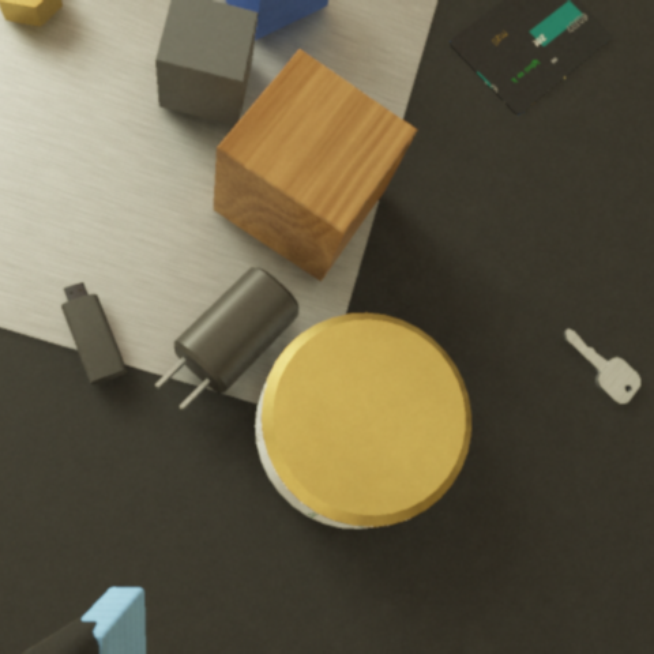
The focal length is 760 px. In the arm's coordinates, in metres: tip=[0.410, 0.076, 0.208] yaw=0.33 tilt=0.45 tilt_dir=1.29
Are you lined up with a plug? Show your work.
Plug: at (235, 331)
Going straight down, the gripper lands at: (296, 584)
Gap right in the picture ≈ -0.033 m
Gap up in the picture ≈ 0.096 m
Picture right, in the arm's axes = (cos(yaw), sin(yaw)) = (cos(0.33), sin(0.33)) = (0.946, 0.324)
Picture up, in the arm's axes = (-sin(yaw), cos(yaw)) = (-0.324, 0.946)
Move = gap right × picture right + gap up × picture up = -0.033 × (0.946, 0.324) + 0.096 × (-0.324, 0.946) = (-0.062, 0.080) m
Target = tip + move = (0.410, 0.076) + (-0.062, 0.080) = (0.348, 0.156) m
Distance to move = √((-0.062)² + 0.080²) = 0.101 m
Lined up (within 0.02 m)? 0.101 ≥ 0.02, so no
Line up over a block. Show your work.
Block: at (308, 164)
Going straight down, the gripper lands at: (296, 584)
Gap right in the picture ≈ -0.012 m
Gap up in the picture ≈ 0.157 m
Picture right, in the arm's axes = (cos(yaw), sin(yaw)) = (cos(0.33), sin(0.33)) = (0.946, 0.324)
Picture up, in the arm's axes = (-sin(yaw), cos(yaw)) = (-0.324, 0.946)
Move = gap right × picture right + gap up × picture up = -0.012 × (0.946, 0.324) + 0.157 × (-0.324, 0.946) = (-0.062, 0.145) m
Target = tip + move = (0.410, 0.076) + (-0.062, 0.145) = (0.348, 0.221) m
Distance to move = √((-0.062)² + 0.145²) = 0.158 m
Lined up before the move (within 0.02 m)? 0.158 ≥ 0.02, so no
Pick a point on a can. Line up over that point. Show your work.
Can: at (363, 421)
Going straight down, the gripper lands at: (296, 584)
Gap right in the picture ≈ 0.018 m
Gap up in the picture ≈ 0.062 m
Picture right, in the arm's axes = (cos(yaw), sin(yaw)) = (cos(0.33), sin(0.33)) = (0.946, 0.324)
Picture up, in the arm's axes = (-sin(yaw), cos(yaw)) = (-0.324, 0.946)
Move = gap right × picture right + gap up × picture up = 0.018 × (0.946, 0.324) + 0.062 × (-0.324, 0.946) = (-0.003, 0.064) m
Target = tip + move = (0.410, 0.076) + (-0.003, 0.064) = (0.407, 0.140) m
Distance to move = √((-0.003)² + 0.064²) = 0.064 m
Lined up before the move (within 0.02 m)? 0.064 ≥ 0.02, so no
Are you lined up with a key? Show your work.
Key: at (608, 371)
Going straight down, the gripper lands at: (296, 584)
Gap right in the picture ≈ 0.145 m
Gap up in the picture ≈ 0.098 m
Picture right, in the arm's axes = (cos(yaw), sin(yaw)) = (cos(0.33), sin(0.33)) = (0.946, 0.324)
Picture up, in the arm's axes = (-sin(yaw), cos(yaw)) = (-0.324, 0.946)
Move = gap right × picture right + gap up × picture up = 0.145 × (0.946, 0.324) + 0.098 × (-0.324, 0.946) = (0.105, 0.140) m
Target = tip + move = (0.410, 0.076) + (0.105, 0.140) = (0.515, 0.216) m
Distance to move = √(0.105² + 0.140²) = 0.175 m
Lined up (within 0.02 m)? 0.175 ≥ 0.02, so no
